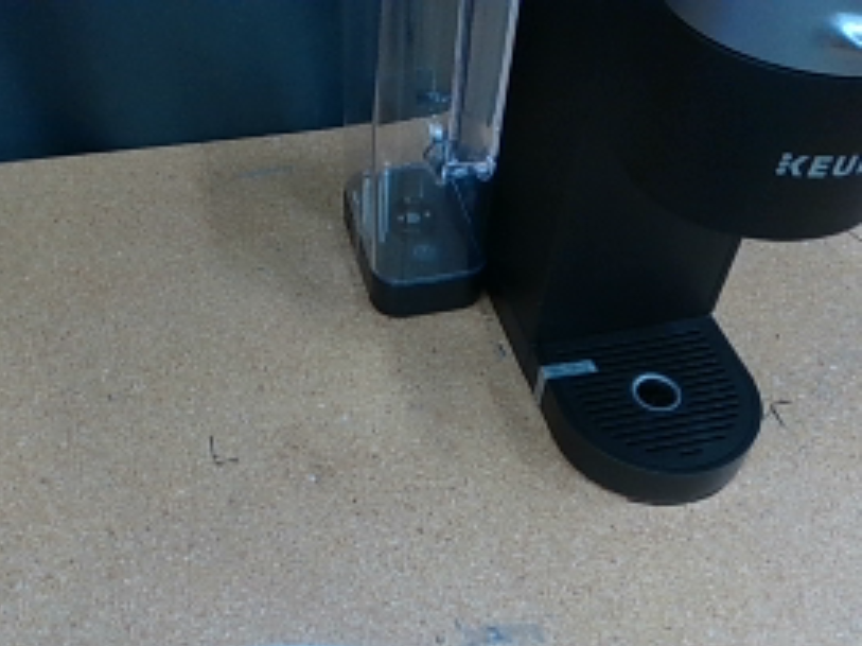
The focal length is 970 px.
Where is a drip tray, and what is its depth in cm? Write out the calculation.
Location: (650, 408)
Endpoints: (555, 433), (759, 398)
Span in pixels = √((759 - 555)² + (433 - 398)²) = 207 px
True span ≈ 12.0 cm
Distance from the camera = focal length · true span / span in pixels = 970 · 12.0 / 207 = 56.2 cm
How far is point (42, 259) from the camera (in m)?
0.67
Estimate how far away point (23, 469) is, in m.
0.56
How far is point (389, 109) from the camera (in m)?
0.53
